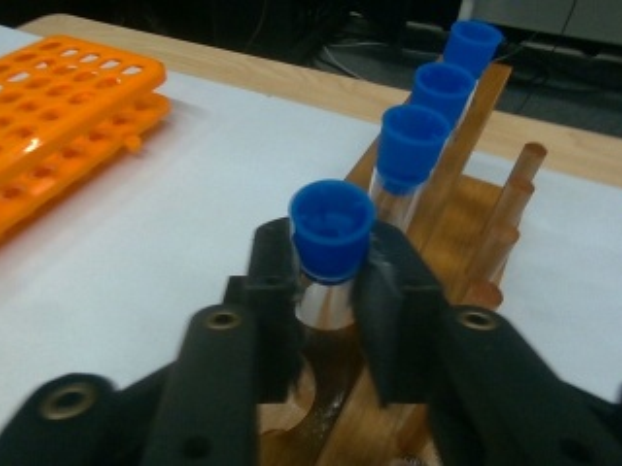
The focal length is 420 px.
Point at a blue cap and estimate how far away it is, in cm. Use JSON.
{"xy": [473, 41], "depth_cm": 13.5}
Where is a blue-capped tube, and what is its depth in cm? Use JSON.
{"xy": [416, 129], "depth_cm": 10.4}
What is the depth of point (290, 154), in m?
0.30
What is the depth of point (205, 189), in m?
0.28
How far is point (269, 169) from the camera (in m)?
0.29
